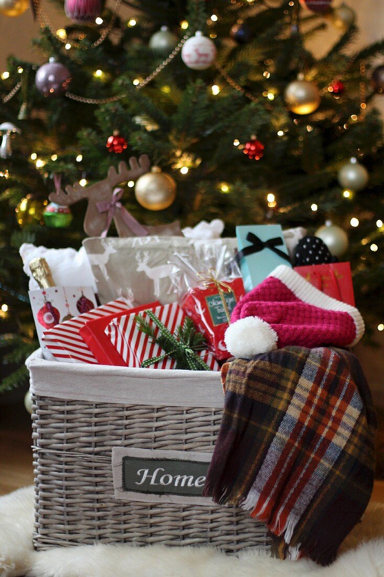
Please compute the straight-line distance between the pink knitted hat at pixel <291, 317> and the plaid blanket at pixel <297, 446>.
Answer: 20.5 centimeters.
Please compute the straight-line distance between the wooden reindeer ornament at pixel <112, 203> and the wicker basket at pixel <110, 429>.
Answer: 47.2 centimeters.
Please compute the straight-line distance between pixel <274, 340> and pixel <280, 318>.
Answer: 7.5 centimeters.
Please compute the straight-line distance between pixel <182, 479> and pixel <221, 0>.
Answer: 106.8 centimeters.
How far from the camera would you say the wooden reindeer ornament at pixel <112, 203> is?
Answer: 152.3 centimeters.
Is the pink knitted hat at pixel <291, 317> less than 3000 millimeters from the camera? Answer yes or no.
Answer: Yes.
